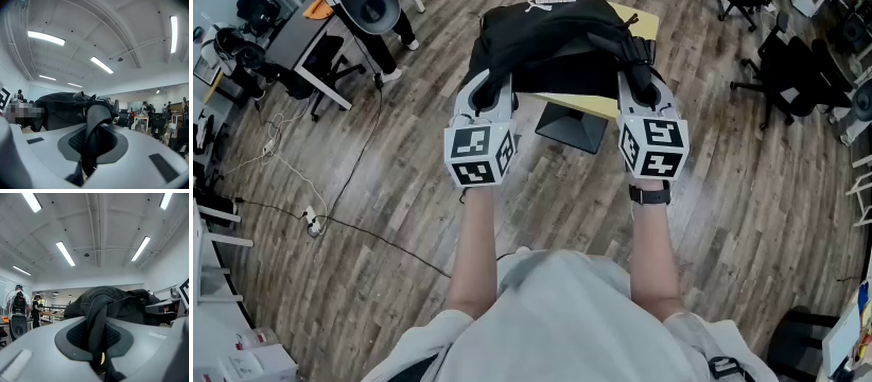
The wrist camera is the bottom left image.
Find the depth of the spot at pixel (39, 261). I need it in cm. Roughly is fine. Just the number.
288
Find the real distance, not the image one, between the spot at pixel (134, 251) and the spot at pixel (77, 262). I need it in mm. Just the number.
3305
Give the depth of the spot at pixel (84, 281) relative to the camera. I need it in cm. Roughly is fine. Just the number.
357
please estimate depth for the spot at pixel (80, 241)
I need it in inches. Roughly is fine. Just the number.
86
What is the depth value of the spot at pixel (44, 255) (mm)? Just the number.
2580
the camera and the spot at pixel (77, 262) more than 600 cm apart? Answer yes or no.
No
